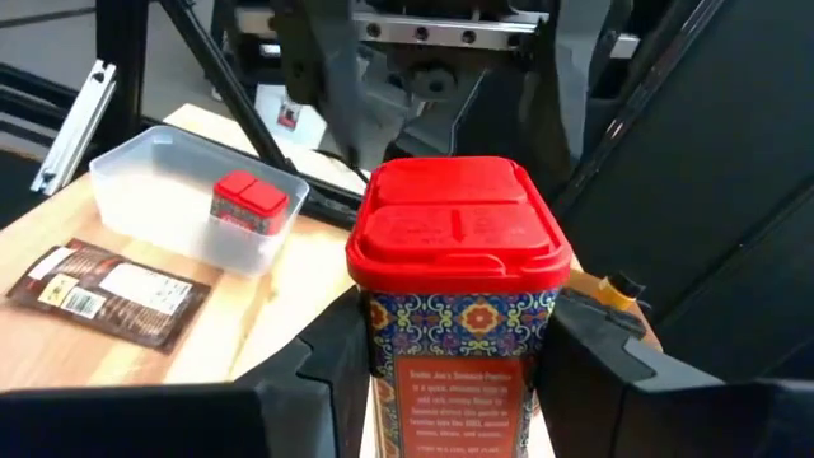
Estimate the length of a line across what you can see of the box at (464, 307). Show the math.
Physical size ≈ 3.8 cm
Edges: (368, 307), (552, 307)
Size in pixels = 552 - 368 = 184 px
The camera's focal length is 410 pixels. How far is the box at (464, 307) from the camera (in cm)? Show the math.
Distance = focal length * physical size / size in pixels = 410 * 3.8 / 184 = 8.5 cm
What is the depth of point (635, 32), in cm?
18.7
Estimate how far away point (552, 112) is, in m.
0.146
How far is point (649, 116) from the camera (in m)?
1.098
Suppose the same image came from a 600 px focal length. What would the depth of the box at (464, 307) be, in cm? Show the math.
Distance = focal length * physical size / size in pixels = 600 * 3.8 / 184 = 12.4 cm
